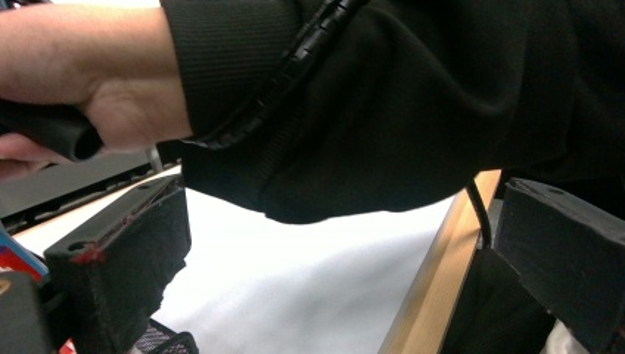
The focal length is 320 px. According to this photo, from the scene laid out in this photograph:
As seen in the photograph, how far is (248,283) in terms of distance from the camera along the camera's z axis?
0.311m

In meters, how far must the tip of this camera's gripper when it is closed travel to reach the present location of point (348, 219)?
0.290

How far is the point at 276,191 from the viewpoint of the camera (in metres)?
0.170

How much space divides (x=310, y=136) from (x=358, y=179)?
0.113 feet

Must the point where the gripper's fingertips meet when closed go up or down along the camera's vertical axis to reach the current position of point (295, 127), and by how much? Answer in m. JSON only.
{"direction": "up", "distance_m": 0.032}

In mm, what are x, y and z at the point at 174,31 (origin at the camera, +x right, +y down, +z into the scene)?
(-61, -64, 141)

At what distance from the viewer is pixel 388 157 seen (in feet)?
0.538

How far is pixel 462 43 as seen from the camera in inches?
6.12

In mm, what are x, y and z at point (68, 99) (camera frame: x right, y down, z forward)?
(-111, -35, 144)

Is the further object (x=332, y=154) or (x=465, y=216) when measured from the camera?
(x=465, y=216)

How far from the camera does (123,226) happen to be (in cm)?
6.4

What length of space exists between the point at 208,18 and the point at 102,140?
0.080 m

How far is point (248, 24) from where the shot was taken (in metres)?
0.146

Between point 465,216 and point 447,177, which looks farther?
point 465,216

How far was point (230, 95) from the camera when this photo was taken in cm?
15.0

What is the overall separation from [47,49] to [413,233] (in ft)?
1.109

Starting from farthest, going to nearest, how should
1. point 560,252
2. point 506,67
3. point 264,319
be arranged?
point 264,319 → point 506,67 → point 560,252

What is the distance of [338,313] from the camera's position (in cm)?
26.8

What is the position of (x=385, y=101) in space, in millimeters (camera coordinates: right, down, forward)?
(36, -38, 158)

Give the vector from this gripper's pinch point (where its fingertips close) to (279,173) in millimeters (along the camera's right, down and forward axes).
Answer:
(-27, -10, 55)

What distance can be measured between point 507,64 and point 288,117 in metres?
0.109

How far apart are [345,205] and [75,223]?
46.0 centimetres

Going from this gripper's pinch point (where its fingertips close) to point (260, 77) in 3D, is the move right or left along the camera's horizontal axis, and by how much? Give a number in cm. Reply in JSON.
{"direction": "left", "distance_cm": 3.4}

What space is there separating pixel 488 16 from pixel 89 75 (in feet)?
0.605

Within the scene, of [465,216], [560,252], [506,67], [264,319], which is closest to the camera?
[560,252]

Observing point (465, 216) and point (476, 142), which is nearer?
point (476, 142)

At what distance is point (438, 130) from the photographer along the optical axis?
0.161 meters
